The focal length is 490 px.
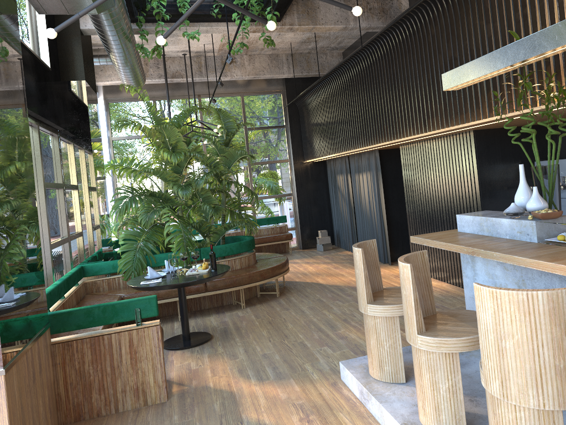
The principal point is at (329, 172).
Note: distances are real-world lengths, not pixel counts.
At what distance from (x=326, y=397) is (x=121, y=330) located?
1680mm

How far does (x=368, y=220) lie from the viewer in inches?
366

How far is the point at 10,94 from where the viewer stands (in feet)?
11.0

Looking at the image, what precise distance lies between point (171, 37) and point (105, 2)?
4783 millimetres

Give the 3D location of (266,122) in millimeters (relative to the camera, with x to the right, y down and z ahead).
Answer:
(-1505, -1207, 11582)

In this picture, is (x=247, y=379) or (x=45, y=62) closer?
(x=247, y=379)

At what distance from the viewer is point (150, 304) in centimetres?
395

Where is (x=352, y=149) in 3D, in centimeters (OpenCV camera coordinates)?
(40, -41, 850)

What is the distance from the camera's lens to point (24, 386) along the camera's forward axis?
3045 millimetres

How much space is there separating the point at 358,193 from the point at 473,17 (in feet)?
17.5

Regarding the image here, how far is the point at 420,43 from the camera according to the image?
5916 mm

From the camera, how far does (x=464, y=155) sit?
6.13 m

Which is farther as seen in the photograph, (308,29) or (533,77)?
(308,29)

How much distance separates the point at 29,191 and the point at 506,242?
3497 mm

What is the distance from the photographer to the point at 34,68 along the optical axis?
17.2 feet

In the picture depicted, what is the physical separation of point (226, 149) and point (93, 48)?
3.55 m

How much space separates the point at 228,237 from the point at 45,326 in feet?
14.5

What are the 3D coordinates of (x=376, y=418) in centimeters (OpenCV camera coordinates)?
(31, 165, 330)

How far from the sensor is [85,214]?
257 inches

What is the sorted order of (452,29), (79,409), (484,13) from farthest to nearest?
(452,29), (484,13), (79,409)

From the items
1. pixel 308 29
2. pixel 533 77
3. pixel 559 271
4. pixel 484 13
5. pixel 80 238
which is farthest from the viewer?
pixel 308 29

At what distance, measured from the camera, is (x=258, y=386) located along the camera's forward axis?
4039 mm

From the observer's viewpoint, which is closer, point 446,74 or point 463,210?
point 446,74
